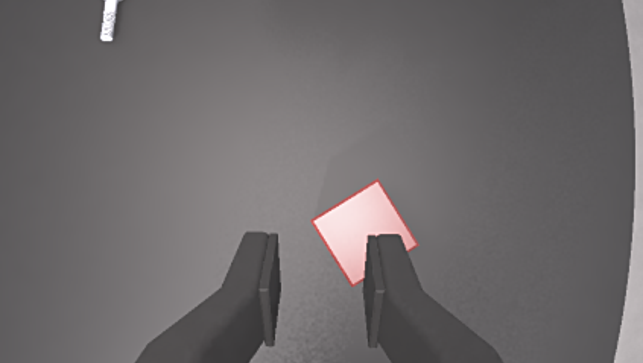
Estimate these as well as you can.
Give me the depth of the bolt at (x=111, y=8). (in inches) -> 8.9in
From the camera, how far is the cube at (x=354, y=227), in inches? -> 7.4in
Say how far the cube at (x=354, y=227) is from the spot at pixel (x=69, y=78). (in inches) -> 8.0in
Depth of the spot at pixel (x=617, y=310) from the viewer, in inches? -> 8.5in
Can you tell how far the spot at pixel (x=96, y=44) is from the camera, in inches? -> 9.3in
